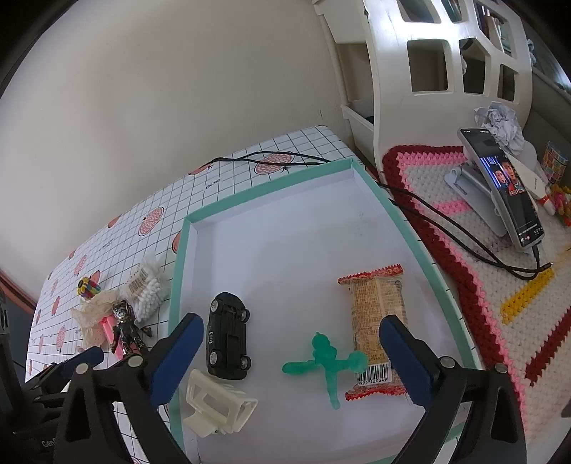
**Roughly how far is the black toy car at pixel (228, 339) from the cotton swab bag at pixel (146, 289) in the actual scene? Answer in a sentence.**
The distance separating the black toy car at pixel (228, 339) and the cotton swab bag at pixel (146, 289) is roughly 13.2 cm.

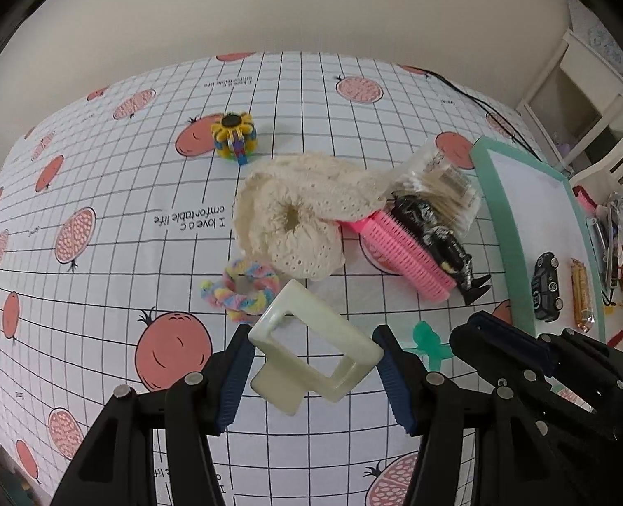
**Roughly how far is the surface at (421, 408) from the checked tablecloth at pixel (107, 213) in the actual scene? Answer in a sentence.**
The distance separating the surface at (421, 408) and the checked tablecloth at pixel (107, 213) is roughly 28.7 cm.

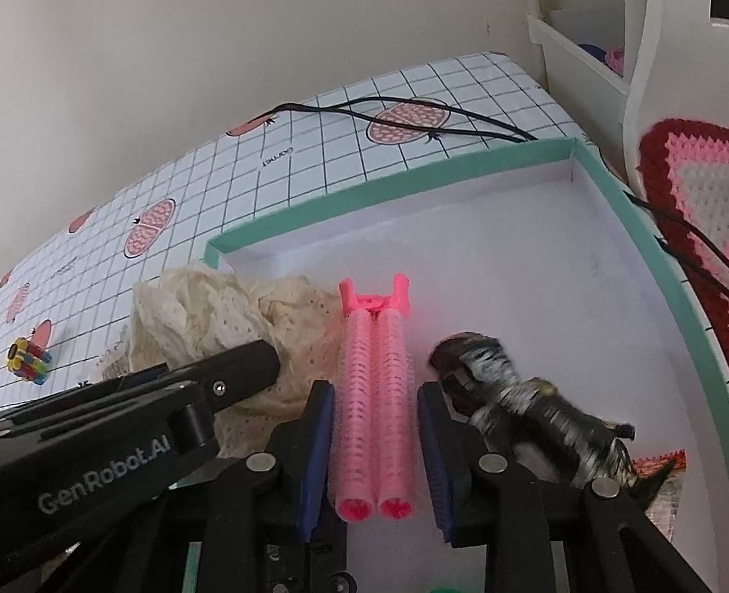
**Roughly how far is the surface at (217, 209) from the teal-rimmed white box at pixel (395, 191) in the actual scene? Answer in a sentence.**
The distance separating the surface at (217, 209) and the teal-rimmed white box at pixel (395, 191) is roughly 16.5 cm.

